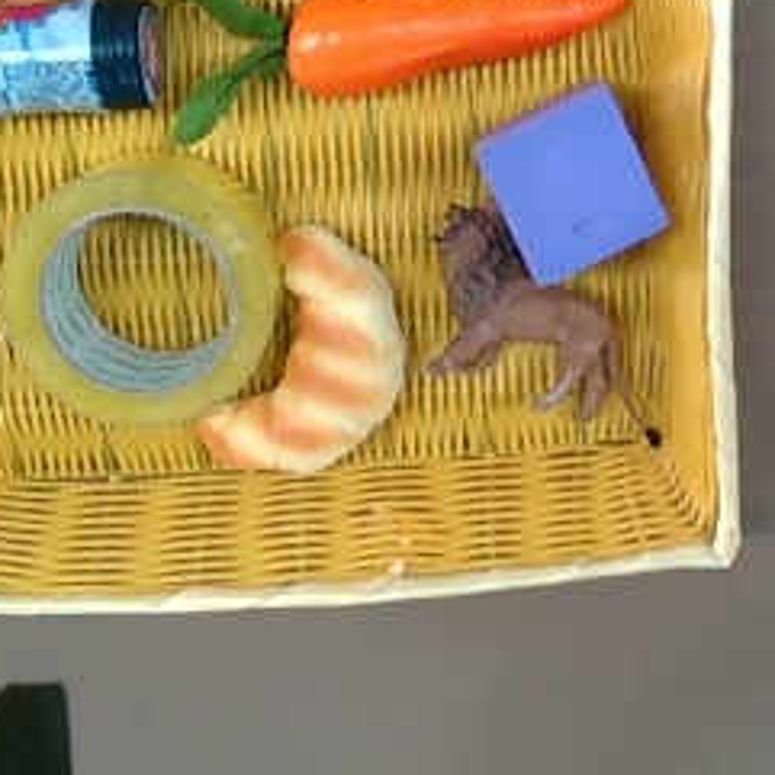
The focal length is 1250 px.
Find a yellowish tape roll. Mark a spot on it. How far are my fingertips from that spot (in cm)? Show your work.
Where the fingertips would meet: pixel (447, 722), depth ≈ 16.4 cm
Yellowish tape roll: pixel (110, 377), depth ≈ 53.3 cm
Ahead = object depth - fingertip depth = 53.3 - 16.4 = 36.9 cm
Right of the fingertips ≈ -16.8 cm
Down from the fingertips ≈ -1.3 cm
Distance = sqrt(ahead^2 + right^2 + down^2) = sqrt(36.9^2 + (-16.8)^2 + (-1.3)^2) = 40.6 cm
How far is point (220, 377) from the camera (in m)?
0.53
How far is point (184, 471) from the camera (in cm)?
58.9
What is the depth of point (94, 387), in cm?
52.7
